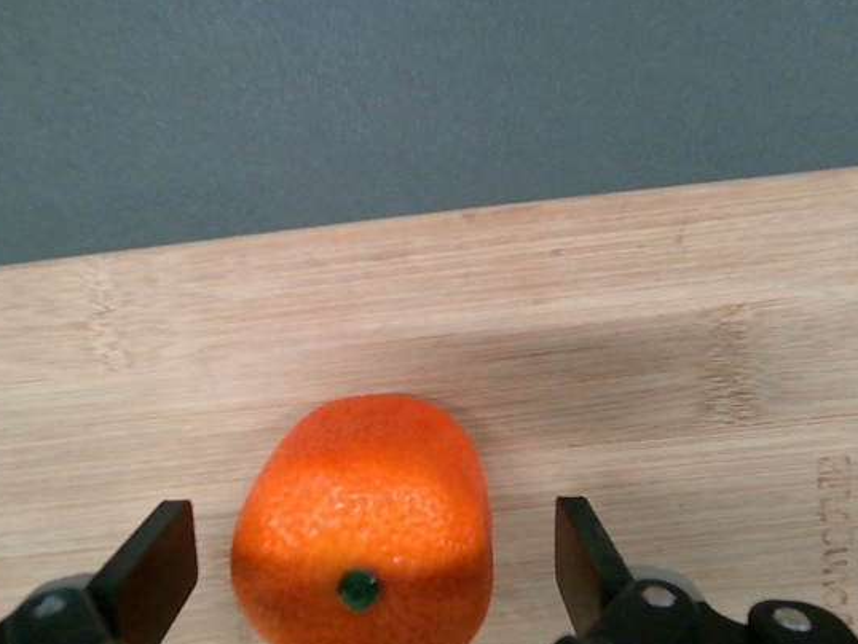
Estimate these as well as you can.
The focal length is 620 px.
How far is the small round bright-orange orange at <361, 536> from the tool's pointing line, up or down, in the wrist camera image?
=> Seen from the wrist camera, the small round bright-orange orange at <361, 536> sits off the gripper axis vertically, at 0.6 in up.
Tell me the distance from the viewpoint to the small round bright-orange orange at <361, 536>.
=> The depth of the small round bright-orange orange at <361, 536> is 5.3 in.
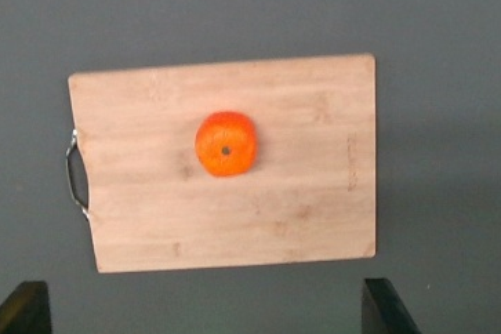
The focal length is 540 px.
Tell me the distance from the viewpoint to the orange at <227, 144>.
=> The depth of the orange at <227, 144> is 21.1 in.
